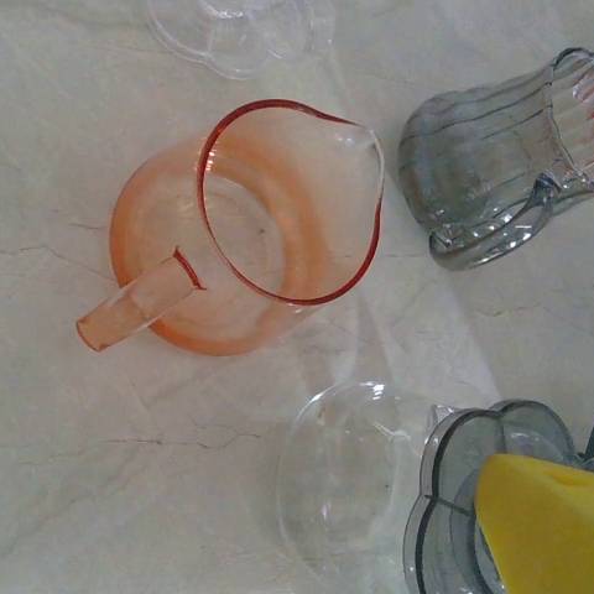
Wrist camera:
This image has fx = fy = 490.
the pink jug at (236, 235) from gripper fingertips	177 mm
